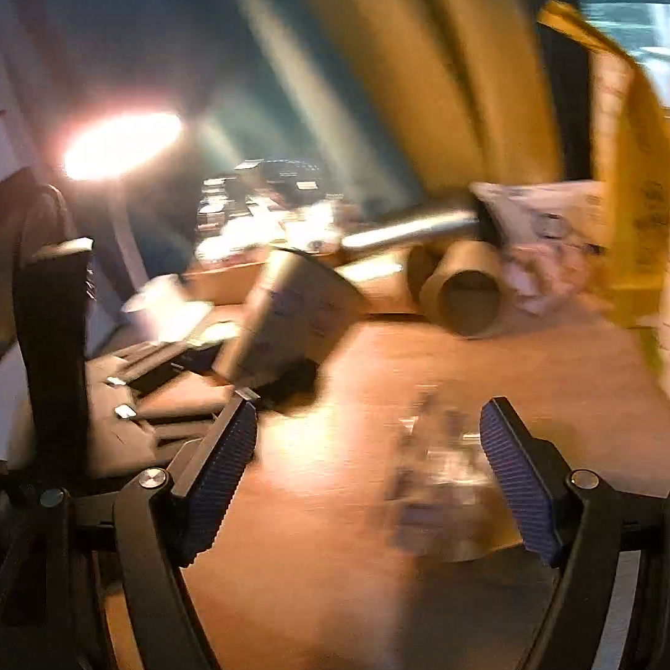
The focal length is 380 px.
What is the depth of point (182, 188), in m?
0.54
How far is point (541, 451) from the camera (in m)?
0.08
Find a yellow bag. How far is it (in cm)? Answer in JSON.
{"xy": [633, 153], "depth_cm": 20.1}
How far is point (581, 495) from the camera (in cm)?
6.6
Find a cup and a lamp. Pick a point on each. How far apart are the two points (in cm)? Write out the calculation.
Cup: at (299, 307), depth ≈ 20.0 cm
Lamp: at (107, 148), depth ≈ 33.5 cm
Difference across the image ≈ 31.7 cm
Depth difference = 33.5 - 20.0 = 13.5 cm
Total distance = √(difference across the image² + depth difference²) = √(31.7² + 13.5²) = 34.5 cm
